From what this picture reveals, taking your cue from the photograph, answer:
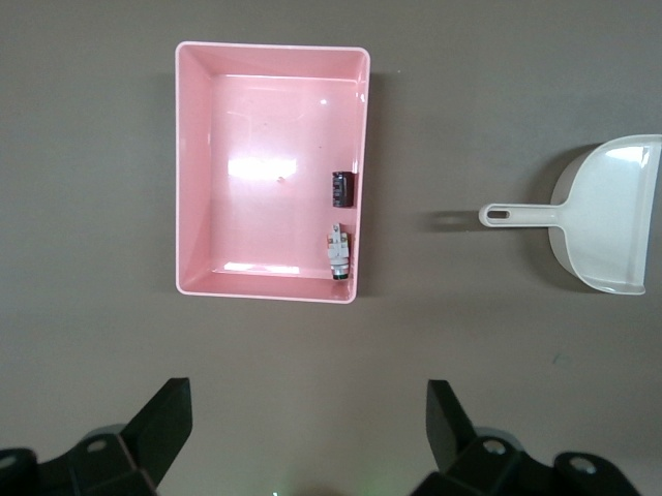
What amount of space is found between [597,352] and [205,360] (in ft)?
2.065

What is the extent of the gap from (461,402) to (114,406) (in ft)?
1.892

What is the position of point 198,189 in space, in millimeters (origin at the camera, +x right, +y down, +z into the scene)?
(-197, -91, 580)

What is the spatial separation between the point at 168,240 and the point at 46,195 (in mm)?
206

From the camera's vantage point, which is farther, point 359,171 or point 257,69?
point 257,69

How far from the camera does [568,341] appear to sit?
0.631 meters

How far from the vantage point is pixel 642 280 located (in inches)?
24.08

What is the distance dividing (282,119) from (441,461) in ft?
1.820

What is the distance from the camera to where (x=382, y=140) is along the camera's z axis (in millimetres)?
602

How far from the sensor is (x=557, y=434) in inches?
25.60

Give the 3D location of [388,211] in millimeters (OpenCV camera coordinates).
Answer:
(83, -63, 615)

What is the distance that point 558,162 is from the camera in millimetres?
599

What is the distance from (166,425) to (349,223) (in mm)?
505

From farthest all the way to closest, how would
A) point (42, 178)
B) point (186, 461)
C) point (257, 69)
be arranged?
point (186, 461) → point (42, 178) → point (257, 69)

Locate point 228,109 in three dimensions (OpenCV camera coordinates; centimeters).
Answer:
(-16.0, -21.7, 60.3)

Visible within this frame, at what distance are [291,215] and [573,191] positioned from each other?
1.335ft

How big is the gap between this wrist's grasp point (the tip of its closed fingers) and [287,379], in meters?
0.513

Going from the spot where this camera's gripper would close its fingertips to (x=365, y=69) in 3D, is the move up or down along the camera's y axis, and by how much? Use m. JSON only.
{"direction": "up", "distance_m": 0.292}

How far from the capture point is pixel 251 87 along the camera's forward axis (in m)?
0.598

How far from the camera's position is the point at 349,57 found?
51.3cm

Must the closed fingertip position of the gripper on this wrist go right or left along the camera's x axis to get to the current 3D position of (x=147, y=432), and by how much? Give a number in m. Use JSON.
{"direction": "left", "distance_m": 0.044}

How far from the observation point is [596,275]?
23.96 inches

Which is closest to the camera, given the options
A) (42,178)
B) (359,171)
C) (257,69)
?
(359,171)

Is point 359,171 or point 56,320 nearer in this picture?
point 359,171

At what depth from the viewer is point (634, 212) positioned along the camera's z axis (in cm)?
59.6

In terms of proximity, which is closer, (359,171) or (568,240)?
(359,171)

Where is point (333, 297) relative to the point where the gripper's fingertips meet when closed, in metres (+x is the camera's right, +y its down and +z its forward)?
(0.009, -0.001, 0.390)
